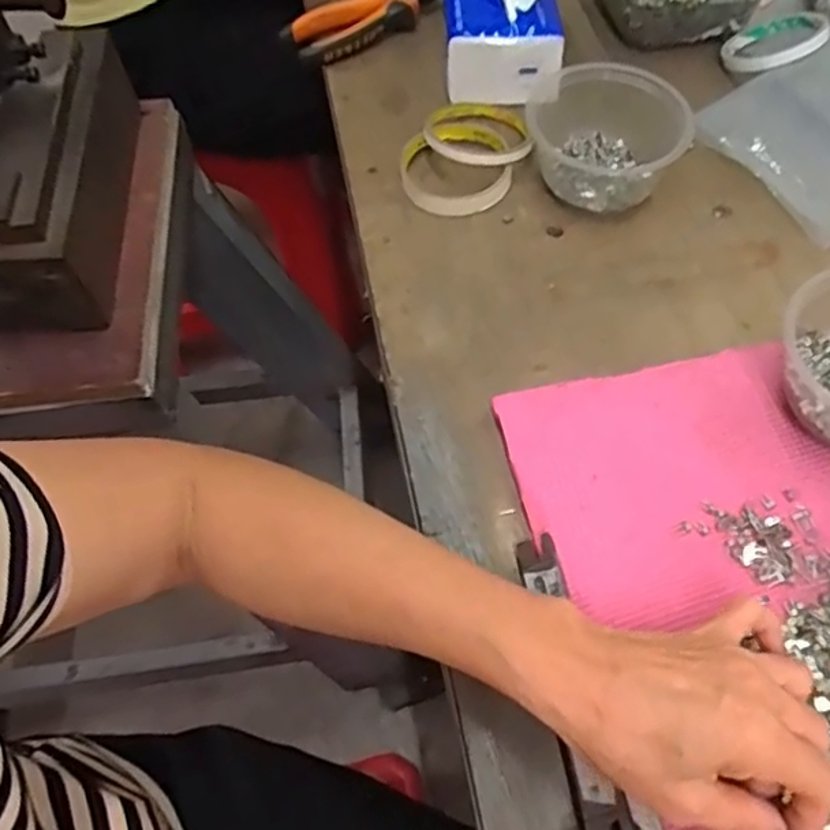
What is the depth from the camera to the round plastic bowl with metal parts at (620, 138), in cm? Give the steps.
Edge pixels: (528, 129), (694, 129)
True span across the view ≈ 12.2 cm
Span in the image = 694 - 528 = 166 px
Focal length ≈ 760 px
Depth = focal length · true span / span in the image = 760 · 12.2 / 166 = 55.9 cm
